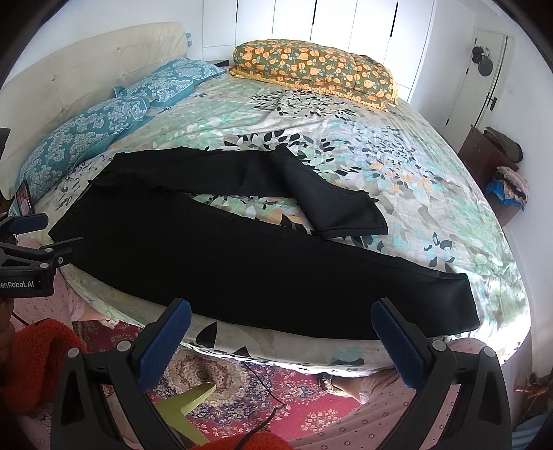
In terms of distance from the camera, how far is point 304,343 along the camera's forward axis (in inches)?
10.30

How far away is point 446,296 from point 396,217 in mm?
206

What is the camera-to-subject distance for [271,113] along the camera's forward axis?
27.72 inches

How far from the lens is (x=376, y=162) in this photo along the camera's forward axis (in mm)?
556

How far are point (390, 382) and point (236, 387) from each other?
1.657 feet

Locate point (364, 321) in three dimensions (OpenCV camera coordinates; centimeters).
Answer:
(12.1, 11.9, 27.3)

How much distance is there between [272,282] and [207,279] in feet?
0.314

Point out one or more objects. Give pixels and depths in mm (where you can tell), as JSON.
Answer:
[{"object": "red patterned rug", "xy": [242, 395], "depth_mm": 539}, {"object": "dark nightstand", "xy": [491, 166]}]

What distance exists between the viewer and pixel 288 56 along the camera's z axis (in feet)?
2.654

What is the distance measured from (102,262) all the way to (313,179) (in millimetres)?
431

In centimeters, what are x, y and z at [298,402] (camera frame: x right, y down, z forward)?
(5.9, 52.9, 53.9)

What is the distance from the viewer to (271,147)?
0.564m

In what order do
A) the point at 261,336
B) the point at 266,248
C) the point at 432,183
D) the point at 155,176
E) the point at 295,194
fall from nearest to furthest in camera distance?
the point at 261,336
the point at 266,248
the point at 295,194
the point at 155,176
the point at 432,183

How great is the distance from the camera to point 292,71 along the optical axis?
87.6cm

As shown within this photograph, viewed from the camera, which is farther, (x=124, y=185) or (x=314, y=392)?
(x=314, y=392)

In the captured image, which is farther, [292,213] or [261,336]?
[292,213]

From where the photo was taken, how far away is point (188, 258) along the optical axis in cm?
31.3

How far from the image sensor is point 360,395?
311 mm
